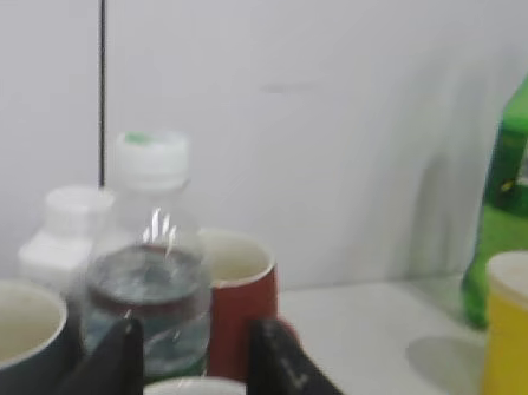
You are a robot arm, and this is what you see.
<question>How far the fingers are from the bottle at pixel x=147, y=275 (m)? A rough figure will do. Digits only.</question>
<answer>0.13</answer>
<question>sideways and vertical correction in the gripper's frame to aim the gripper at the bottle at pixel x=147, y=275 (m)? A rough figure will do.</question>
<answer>left by 0.02 / down by 0.04</answer>
